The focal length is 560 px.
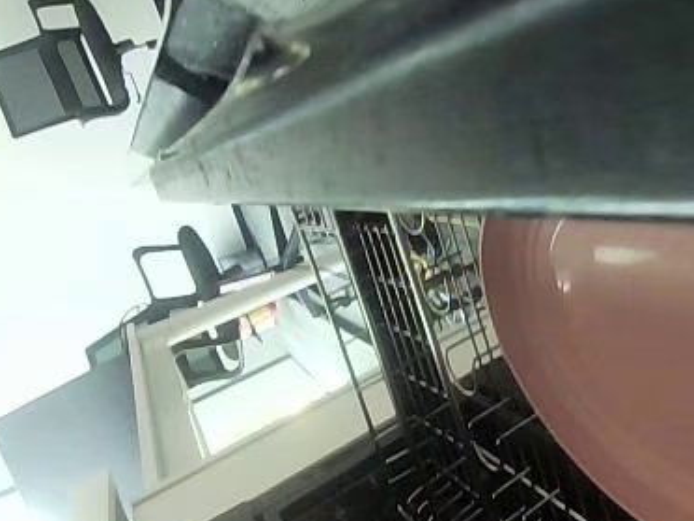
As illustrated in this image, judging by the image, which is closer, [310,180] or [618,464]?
[310,180]

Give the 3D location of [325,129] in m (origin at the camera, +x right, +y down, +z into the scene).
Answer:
(-0.003, -0.022, 0.092)

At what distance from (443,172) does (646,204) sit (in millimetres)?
28

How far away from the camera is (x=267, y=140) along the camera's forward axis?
11.1 centimetres

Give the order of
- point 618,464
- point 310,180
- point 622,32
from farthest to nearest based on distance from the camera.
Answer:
point 618,464 > point 310,180 > point 622,32

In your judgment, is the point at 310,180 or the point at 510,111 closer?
the point at 510,111

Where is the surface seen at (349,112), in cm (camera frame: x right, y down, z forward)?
(0.1, -2.2, 8.4)

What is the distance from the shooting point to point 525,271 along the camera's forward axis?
1.147ft

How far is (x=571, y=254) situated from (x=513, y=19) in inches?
12.04

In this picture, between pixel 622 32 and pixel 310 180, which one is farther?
pixel 310 180

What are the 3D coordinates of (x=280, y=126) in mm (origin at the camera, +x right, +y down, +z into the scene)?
(-12, -25, 104)

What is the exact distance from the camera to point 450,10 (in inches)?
2.32

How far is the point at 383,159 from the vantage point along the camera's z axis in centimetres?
8.3

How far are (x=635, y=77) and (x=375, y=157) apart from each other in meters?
0.04

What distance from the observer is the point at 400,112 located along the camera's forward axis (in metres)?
0.07

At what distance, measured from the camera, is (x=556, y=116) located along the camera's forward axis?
5.4 cm

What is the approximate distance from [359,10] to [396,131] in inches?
0.68

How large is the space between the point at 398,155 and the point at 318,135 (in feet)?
0.07

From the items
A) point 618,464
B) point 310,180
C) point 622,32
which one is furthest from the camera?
point 618,464

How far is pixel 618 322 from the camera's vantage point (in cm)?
32.8

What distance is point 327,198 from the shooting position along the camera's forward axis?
105 millimetres

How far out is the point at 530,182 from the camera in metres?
0.06
